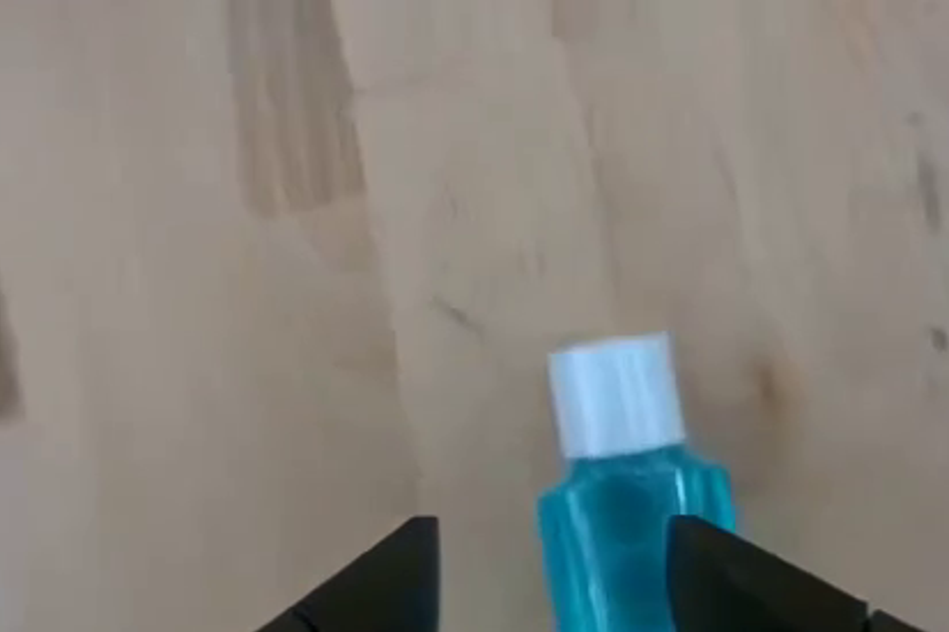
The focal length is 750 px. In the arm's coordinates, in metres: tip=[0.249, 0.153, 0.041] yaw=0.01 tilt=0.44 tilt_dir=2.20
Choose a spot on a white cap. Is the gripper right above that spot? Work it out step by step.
White cap: pixel (612, 382)
Spot straight below the gripper: (577, 523)
Offset right in the picture ≈ 0.006 m
Offset up in the picture ≈ 0.025 m
Picture right, in the arm's axes = (cos(yaw), sin(yaw)) = (cos(0.01), sin(0.01)) = (1.000, 0.010)
Picture up, in the arm's axes = (-sin(yaw), cos(yaw)) = (-0.010, 1.000)
Move = offset right × picture right + offset up × picture up = 0.006 × (1.000, 0.010) + 0.025 × (-0.010, 1.000) = (0.006, 0.025) m
New position = tip + move = (0.249, 0.153) + (0.006, 0.025) = (0.255, 0.178) m
Length of the move = √(0.006² + 0.025²) = 0.026 m
Lined up (within 0.02 m)? 0.026 ≥ 0.02, so no
